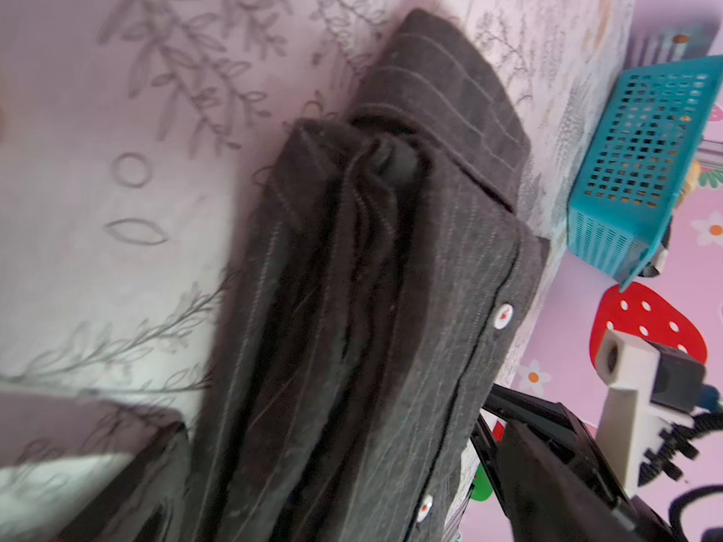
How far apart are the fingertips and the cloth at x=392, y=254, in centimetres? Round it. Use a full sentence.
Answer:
Distance from the claw tips to the cloth at x=392, y=254 is estimated at 5 cm.
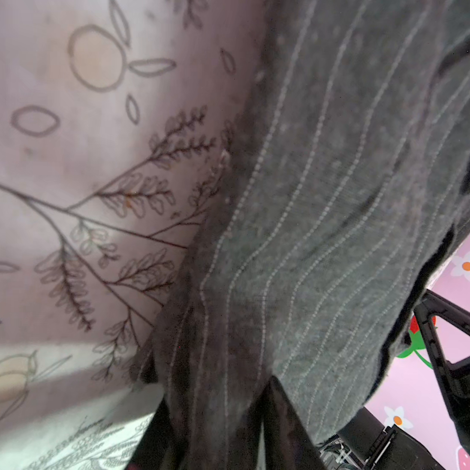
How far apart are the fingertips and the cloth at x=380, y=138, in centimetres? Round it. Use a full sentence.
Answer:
Distance from the claw tips to the cloth at x=380, y=138 is estimated at 8 cm.
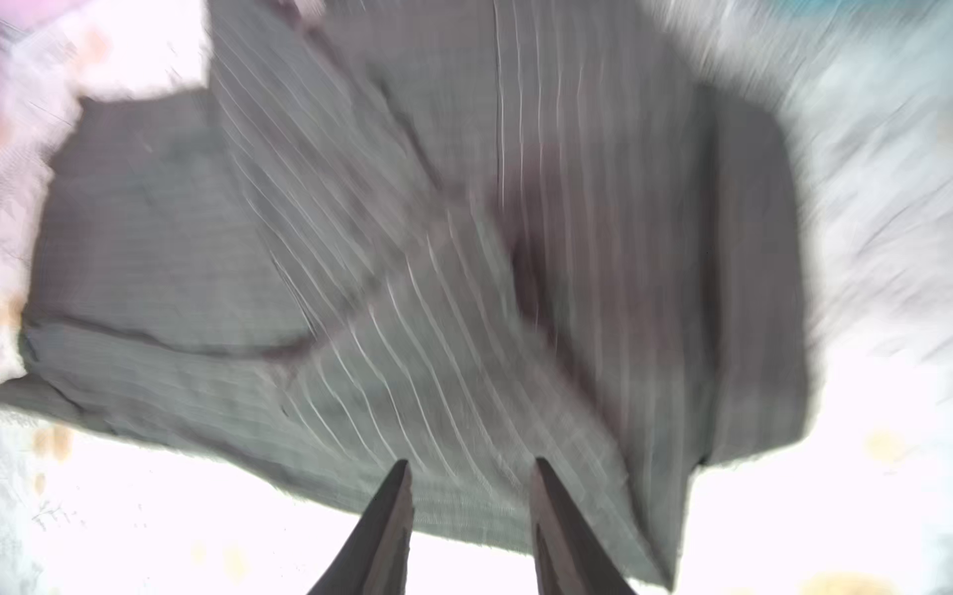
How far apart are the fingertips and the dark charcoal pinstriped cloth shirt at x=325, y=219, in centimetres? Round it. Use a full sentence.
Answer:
Distance from the claw tips to the dark charcoal pinstriped cloth shirt at x=325, y=219 is estimated at 20 cm.
